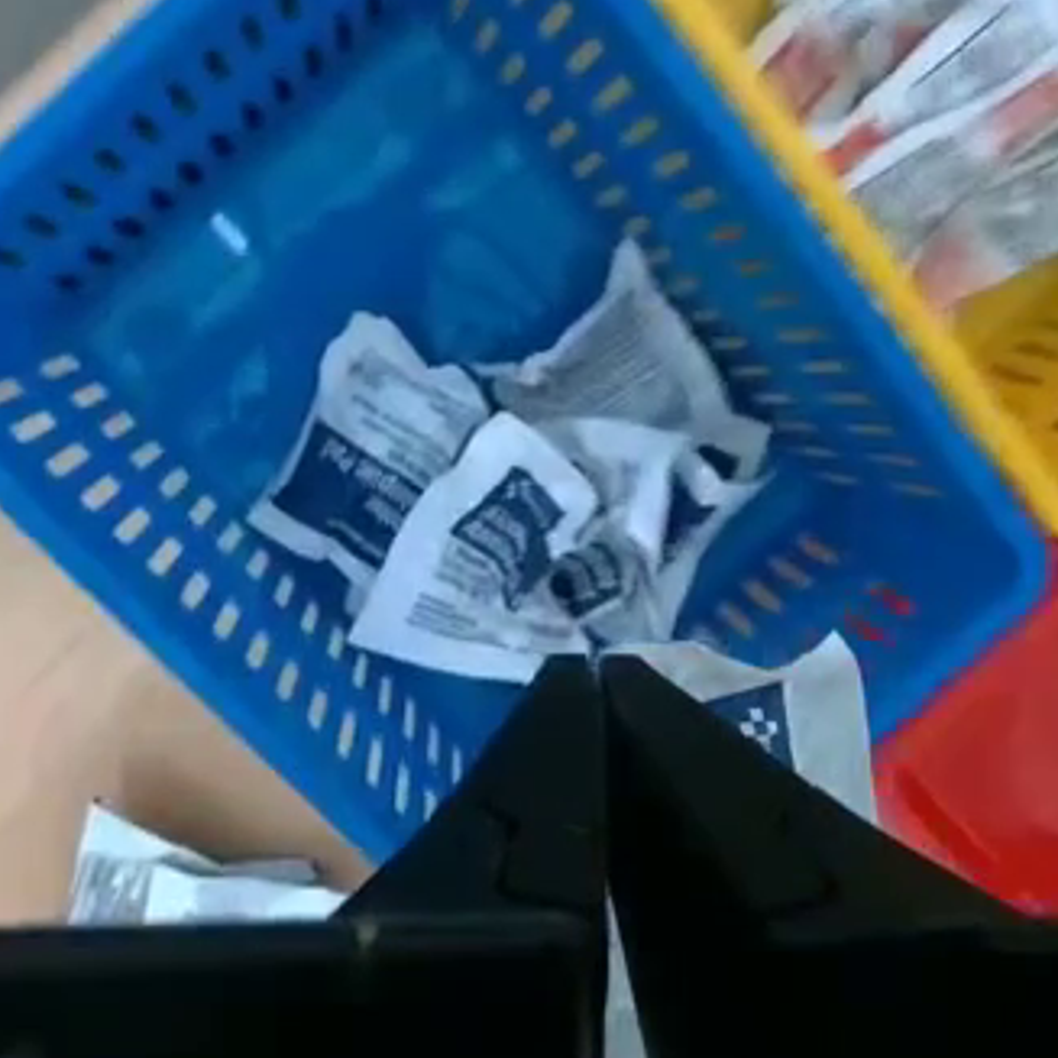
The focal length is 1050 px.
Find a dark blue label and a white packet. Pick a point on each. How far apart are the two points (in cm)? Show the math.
Dark blue label: pixel (341, 496), depth ≈ 19.6 cm
White packet: pixel (399, 412), depth ≈ 19.2 cm
Offset across the image ≈ 1.9 cm
Depth offset = 19.6 − 19.2 = 0.4 cm
Straight-line distance = √(offset across the image² + depth offset²) = √(1.9² + 0.4²) = 1.9 cm
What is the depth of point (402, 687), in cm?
20.3
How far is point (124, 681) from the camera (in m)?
0.20
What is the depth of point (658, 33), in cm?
14.0
